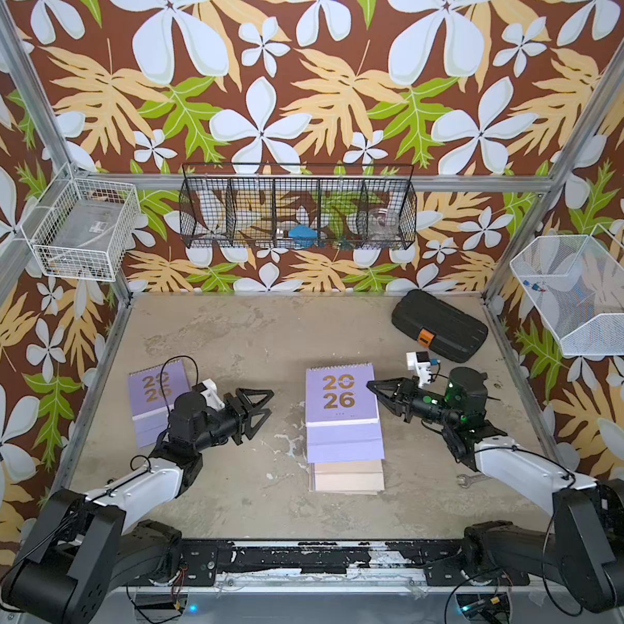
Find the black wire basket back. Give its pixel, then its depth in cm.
(232, 206), 98.8 cm
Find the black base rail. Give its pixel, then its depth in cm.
(442, 562), 75.6 cm
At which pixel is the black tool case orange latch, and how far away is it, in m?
(452, 333), 1.061 m
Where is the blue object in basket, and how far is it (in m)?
(304, 237), 0.956 m
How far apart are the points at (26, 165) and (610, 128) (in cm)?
123.6
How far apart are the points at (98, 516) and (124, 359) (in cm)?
70.5
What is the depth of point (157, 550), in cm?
62.4
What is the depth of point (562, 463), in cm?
94.3
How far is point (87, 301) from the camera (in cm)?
105.5
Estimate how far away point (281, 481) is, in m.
0.865
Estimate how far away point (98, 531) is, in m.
0.433
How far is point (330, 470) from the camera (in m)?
0.844
